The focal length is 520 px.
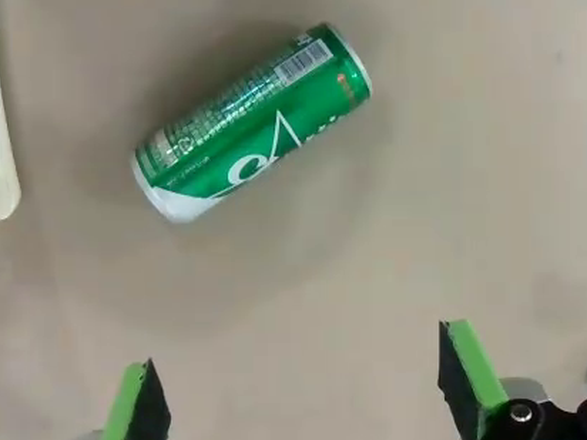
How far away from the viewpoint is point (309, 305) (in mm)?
363

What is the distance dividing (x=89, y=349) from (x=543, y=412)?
32.8 centimetres

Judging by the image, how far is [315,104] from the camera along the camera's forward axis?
0.853 feet

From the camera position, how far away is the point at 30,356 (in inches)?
13.51

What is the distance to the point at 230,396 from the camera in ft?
1.255

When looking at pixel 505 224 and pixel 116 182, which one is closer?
pixel 116 182

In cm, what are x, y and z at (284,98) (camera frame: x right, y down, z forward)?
(-0.5, -6.1, 25.7)

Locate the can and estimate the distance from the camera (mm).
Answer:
(254, 124), 258 mm

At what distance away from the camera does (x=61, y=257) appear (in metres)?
0.319

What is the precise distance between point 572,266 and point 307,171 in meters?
0.248

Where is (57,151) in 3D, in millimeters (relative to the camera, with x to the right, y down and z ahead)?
(-145, -41, 294)

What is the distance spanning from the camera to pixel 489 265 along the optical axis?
37.8 cm

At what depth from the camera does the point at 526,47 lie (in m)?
0.319

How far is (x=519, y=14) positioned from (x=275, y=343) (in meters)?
0.289

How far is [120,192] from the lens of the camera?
12.23 inches

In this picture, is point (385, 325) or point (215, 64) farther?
point (385, 325)

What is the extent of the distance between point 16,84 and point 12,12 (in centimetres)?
4.5

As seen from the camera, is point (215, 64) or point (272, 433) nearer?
point (215, 64)
